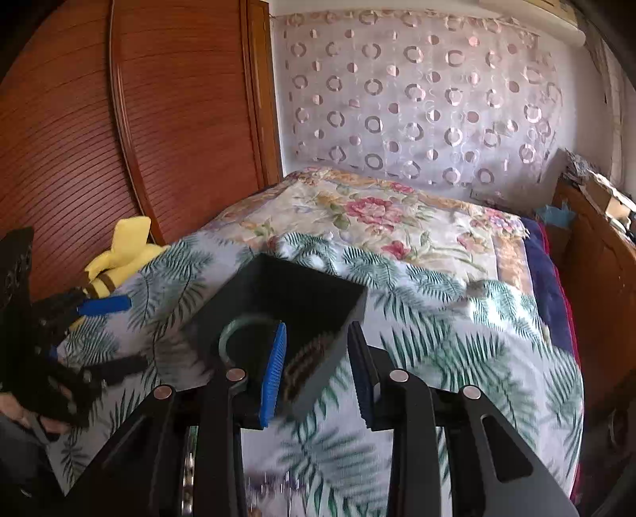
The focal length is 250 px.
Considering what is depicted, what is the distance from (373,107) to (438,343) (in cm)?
193.3

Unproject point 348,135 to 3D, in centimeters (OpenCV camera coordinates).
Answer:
(26.3, -111.8, 182.7)

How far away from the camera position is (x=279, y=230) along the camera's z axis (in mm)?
917

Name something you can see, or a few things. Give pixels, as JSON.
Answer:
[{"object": "green bangle", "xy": [242, 323]}]

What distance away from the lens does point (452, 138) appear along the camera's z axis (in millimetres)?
1445

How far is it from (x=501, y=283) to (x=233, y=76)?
141.3 cm

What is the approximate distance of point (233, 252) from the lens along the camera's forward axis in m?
0.375

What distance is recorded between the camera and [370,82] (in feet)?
4.779

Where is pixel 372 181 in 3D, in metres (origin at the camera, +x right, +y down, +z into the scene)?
(0.316, -0.495, 1.306)

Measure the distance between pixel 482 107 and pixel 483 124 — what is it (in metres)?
0.138

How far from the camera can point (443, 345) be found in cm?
22.2

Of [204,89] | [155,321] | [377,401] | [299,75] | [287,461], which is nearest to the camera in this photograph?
[377,401]

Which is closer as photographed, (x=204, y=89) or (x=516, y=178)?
(x=204, y=89)

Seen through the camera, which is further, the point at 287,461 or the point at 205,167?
the point at 205,167

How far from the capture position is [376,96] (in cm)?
151.4

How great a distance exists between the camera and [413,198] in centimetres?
115.0

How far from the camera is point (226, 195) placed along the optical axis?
1.132 metres

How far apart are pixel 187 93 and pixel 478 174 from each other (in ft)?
6.404
